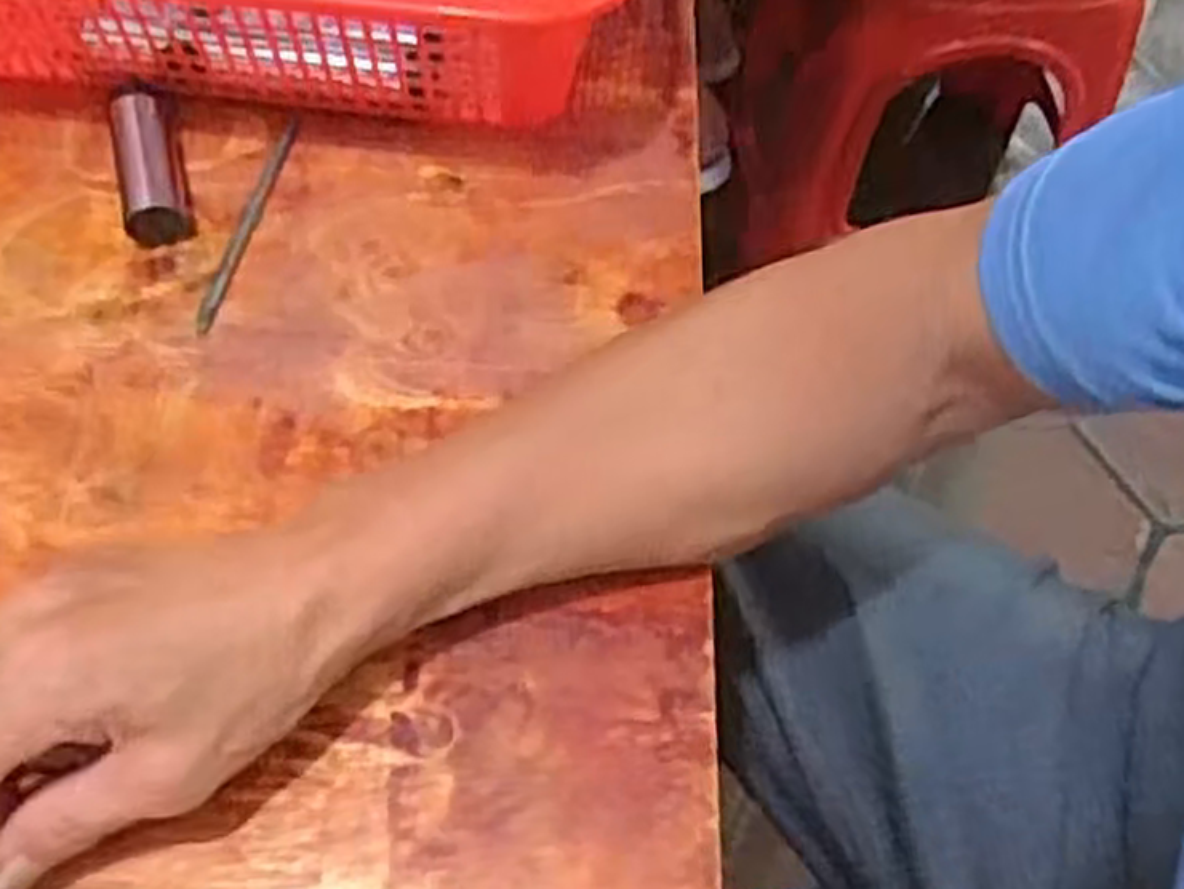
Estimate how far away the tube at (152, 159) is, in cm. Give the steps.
Edges: (130, 89), (163, 246)
Actual span ≈ 6.7 cm
Span in pixels = √((163 − 130)² + (246 − 89)²) = 160 px
Focal length ≈ 1250 px
Distance = focal length × actual span ÷ span in pixels = 1250 × 6.7 ÷ 160 = 52.3 cm
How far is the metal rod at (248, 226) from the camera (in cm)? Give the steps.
Edges: (296, 117), (196, 333)
Actual span ≈ 9.9 cm
Span in pixels = √((296 − 196)² + (333 − 117)²) = 238 px
Distance = focal length × actual span ÷ span in pixels = 1250 × 9.9 ÷ 238 = 52.0 cm
